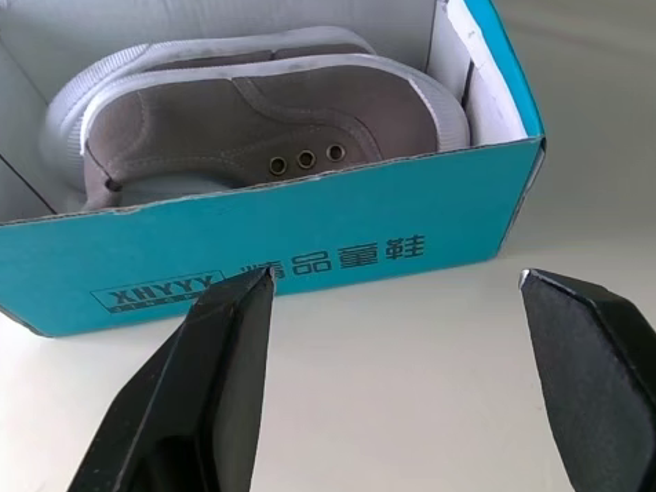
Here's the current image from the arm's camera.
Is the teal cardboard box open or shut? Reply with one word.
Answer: Open
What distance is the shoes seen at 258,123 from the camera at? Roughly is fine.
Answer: Its depth is about 21 centimetres.
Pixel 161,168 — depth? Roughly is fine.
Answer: Estimated at 21 centimetres.
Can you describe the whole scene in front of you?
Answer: A teal cardboard box with Chinese characters and 'XHYXYY' printed on its side sits on a pale, smooth surface. Inside it is a pair of greyish-brown shoes with white soles, resting on their sides with metal eyelets showing. My two black gripper fingers reach in from the bottom of the view, with nothing between them.
